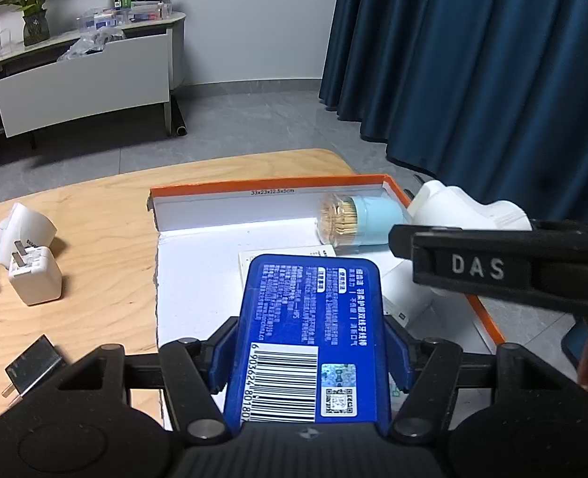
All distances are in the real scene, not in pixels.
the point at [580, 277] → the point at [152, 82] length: 109.2cm
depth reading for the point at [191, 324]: 23.3cm
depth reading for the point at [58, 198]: 32.4cm
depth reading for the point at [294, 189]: 30.3cm
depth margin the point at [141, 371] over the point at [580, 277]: 2.5cm
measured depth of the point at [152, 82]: 91.4cm
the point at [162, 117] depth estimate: 125.4cm
